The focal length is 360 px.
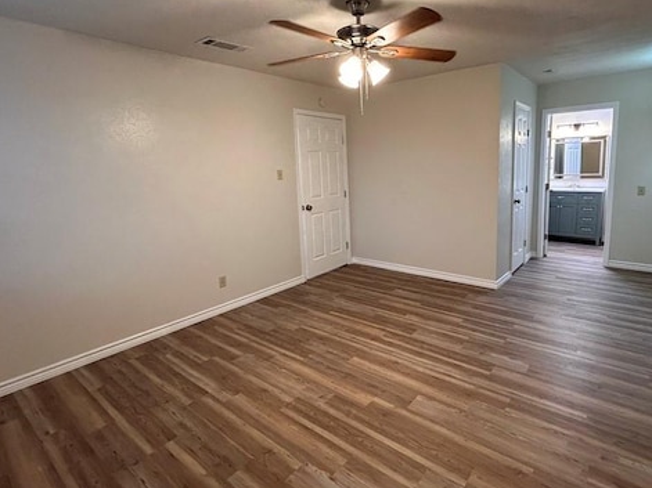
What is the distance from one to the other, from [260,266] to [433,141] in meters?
2.49

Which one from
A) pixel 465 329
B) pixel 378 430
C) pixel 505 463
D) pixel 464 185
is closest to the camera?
pixel 505 463

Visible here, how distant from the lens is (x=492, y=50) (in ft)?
9.84

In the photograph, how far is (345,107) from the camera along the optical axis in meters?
4.86

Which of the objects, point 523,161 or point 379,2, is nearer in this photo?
point 379,2

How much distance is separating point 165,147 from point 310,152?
1745mm

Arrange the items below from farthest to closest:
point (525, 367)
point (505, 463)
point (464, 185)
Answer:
point (464, 185) → point (525, 367) → point (505, 463)

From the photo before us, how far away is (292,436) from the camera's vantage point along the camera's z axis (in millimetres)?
2157

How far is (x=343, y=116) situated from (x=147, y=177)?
2679 millimetres

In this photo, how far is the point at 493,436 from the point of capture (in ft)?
6.46

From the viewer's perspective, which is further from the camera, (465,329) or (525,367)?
(465,329)

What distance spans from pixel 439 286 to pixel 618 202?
257cm

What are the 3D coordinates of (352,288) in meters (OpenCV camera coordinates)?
(0.35, 0.51, 4.39)

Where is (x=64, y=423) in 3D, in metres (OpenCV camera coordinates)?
(-1.54, 1.06, 2.46)

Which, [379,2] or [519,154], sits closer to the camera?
[379,2]

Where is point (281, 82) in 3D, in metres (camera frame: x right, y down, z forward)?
(-0.48, -1.86, 4.09)

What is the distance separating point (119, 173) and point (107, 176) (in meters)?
0.09

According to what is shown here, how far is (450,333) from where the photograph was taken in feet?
10.1

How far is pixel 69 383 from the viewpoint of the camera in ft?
9.50

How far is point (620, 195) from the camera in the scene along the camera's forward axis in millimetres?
4150

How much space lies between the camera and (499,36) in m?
2.63

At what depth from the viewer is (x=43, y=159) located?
109 inches

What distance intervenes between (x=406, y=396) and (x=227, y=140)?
9.43 feet
